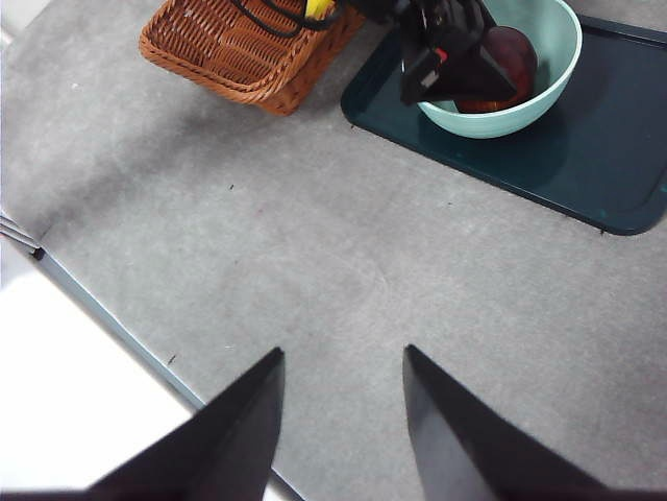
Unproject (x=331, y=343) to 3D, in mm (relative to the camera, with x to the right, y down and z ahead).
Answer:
(-7, 69, 340)

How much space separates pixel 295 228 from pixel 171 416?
174mm

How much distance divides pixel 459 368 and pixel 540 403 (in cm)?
5.1

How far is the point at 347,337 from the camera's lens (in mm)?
338

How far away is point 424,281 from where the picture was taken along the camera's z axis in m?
0.337

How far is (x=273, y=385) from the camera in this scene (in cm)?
10.4

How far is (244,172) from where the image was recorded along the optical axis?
0.433 metres

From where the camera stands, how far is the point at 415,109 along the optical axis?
0.399 metres

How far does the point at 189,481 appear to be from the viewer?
0.068 meters

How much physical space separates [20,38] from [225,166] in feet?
1.561

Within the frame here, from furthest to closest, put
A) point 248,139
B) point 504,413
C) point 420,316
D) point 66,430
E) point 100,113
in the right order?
point 100,113 > point 248,139 > point 66,430 > point 420,316 > point 504,413

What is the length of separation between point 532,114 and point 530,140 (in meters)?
0.047

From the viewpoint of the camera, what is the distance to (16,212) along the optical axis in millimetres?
513

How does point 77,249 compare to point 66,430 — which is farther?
point 77,249

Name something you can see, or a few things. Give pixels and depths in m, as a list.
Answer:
- plum [507,57]: 0.317 m

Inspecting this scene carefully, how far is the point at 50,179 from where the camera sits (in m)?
0.518

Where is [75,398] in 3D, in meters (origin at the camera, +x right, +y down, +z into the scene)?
(-0.220, 0.123, 0.391)

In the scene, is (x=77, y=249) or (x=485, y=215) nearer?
(x=485, y=215)
